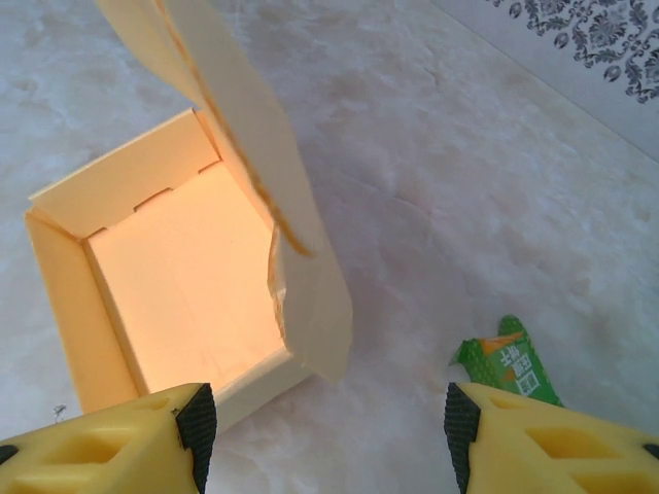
To get the green packet seen at (505, 362) onto the paper box seen at (183, 252), is the required image direction down or up?
up
With the paper box seen at (183, 252) as reference, answer right or left: where is the green packet seen at (505, 362) in the image?
right
